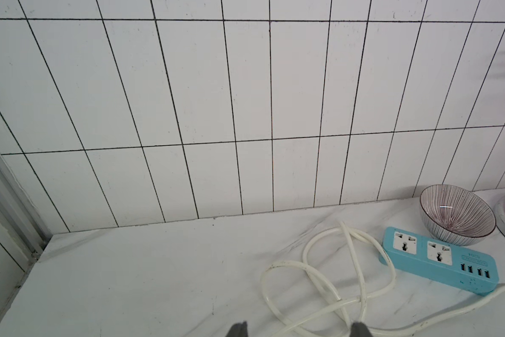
To fit around the power strip located at x=424, y=256, the fingers should spread 5.5 cm.
The camera depth at the power strip located at x=424, y=256 is 41.3 cm.
